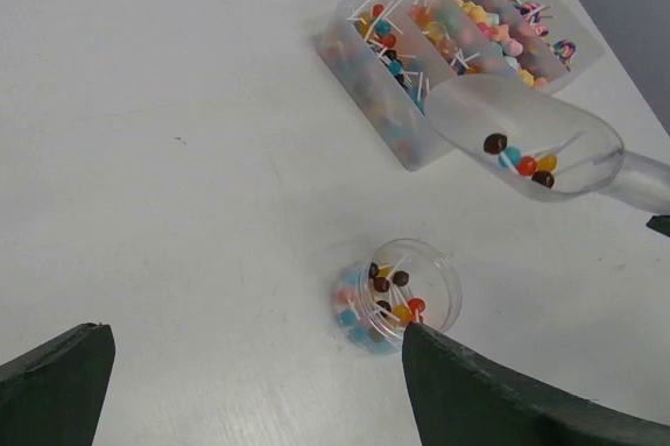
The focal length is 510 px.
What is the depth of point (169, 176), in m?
0.44
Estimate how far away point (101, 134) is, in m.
0.43
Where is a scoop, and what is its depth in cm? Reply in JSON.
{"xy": [477, 105], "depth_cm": 31.2}
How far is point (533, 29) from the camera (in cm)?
55.3
